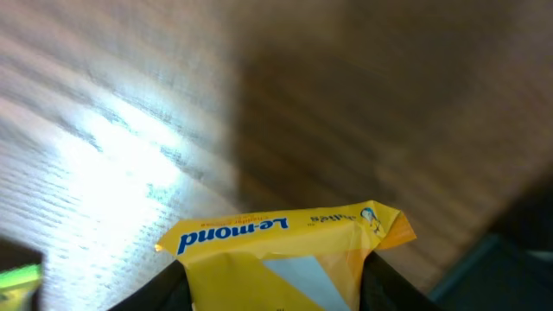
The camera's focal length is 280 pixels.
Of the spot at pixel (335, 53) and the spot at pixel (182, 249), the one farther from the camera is the spot at pixel (335, 53).
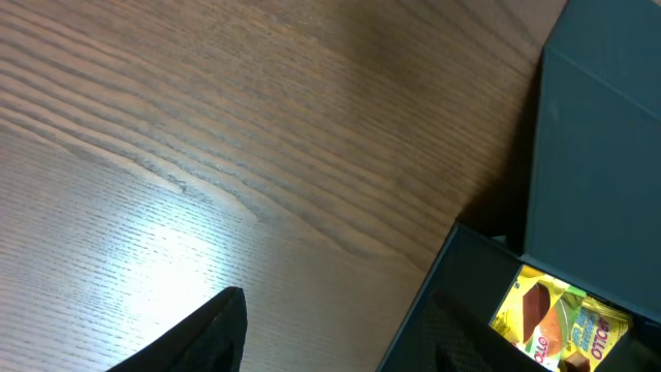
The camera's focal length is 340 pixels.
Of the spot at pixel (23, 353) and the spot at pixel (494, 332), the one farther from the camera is the spot at pixel (23, 353).
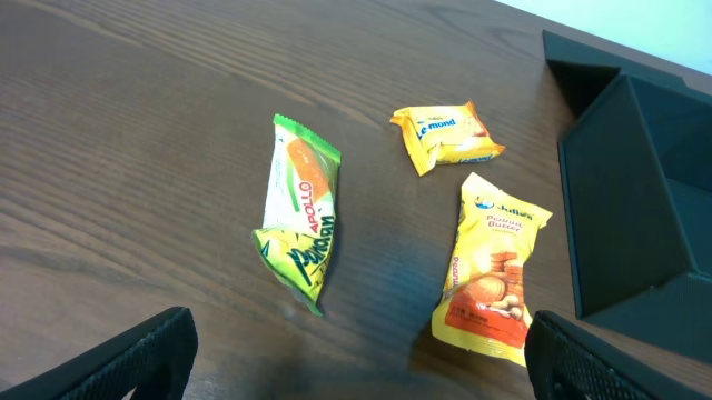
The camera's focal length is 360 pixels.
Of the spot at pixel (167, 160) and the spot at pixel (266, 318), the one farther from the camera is the spot at pixel (167, 160).
